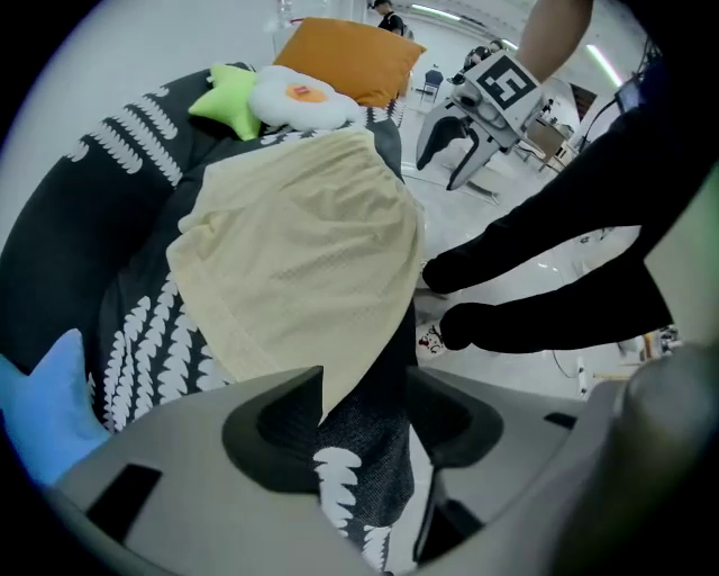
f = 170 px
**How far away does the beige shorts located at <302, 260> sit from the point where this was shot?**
189 millimeters.

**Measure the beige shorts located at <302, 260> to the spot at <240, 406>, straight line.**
167 millimeters.

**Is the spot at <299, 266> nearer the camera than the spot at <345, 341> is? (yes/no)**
No.

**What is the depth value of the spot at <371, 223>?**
227 millimeters.

